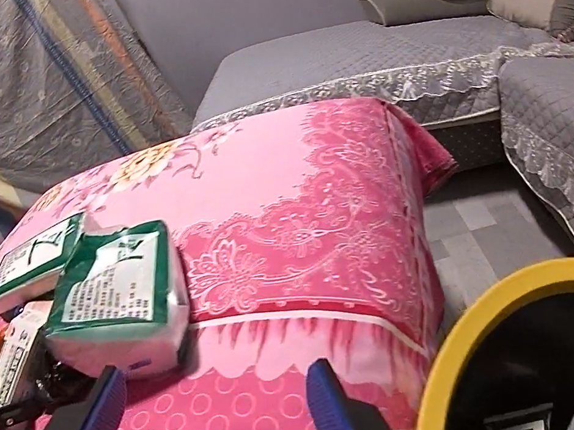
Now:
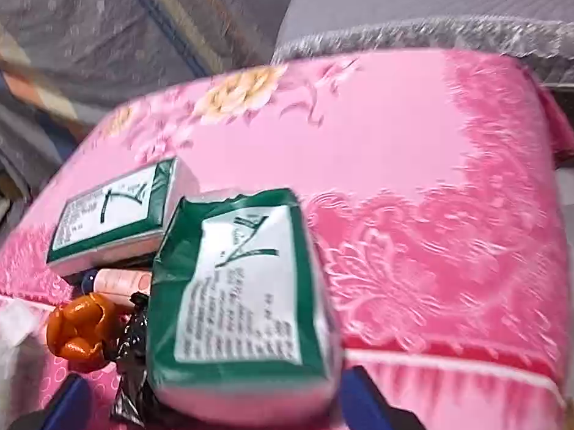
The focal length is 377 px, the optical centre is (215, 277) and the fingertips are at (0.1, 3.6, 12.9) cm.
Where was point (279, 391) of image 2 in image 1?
[135, 339]
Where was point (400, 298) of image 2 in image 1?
[238, 280]
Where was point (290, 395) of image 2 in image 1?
[143, 342]
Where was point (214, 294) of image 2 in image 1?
[93, 283]
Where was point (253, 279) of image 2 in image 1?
[123, 273]
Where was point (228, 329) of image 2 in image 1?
[102, 304]
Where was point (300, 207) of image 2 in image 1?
[169, 233]
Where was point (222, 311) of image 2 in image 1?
[98, 293]
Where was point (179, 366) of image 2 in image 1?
[64, 324]
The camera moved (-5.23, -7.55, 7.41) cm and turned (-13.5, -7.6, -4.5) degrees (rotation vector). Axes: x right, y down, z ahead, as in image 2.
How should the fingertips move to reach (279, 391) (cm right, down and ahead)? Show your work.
In image 1: (135, 339)
Lens distortion: small
Corrected for the turn = (135, 339) rotated by (13.5, 7.6, 4.5) degrees = (186, 245)
Parallax in y = 245 − 391 = -146 px
Pixels from centre = 245 − 277 = -32 px
Depth = (focal length × move down − pixels from centre × move ahead) ÷ parallax = (377 × (-7.55) − (-32) × 7.41) ÷ (-146) = (-2846.35 − (-237.12)) ÷ (-146) = -2609.23 ÷ (-146) = 17.9 cm
Right of the camera ≈ 3.2 cm
Down from the camera ≈ 5.7 cm
Offset = (right, down, depth) − fingertips = (3.2, 5.7, 17.9) − (0.1, 3.6, 12.9) = (3.1, 2.1, 5.0) cm
Between the fingers? no
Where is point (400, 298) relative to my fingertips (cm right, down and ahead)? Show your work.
In image 1: (238, 280)
Lens distortion: too large to triangulate
Estimated depth ≈ 20.8 cm
Right of the camera ≈ 11.2 cm
Down from the camera ≈ 1.3 cm
Offset = (right, down, depth) − fingertips = (11.2, 1.3, 20.8) − (0.1, 3.6, 12.9) = (11.1, -2.3, 7.9) cm
Between the fingers? no
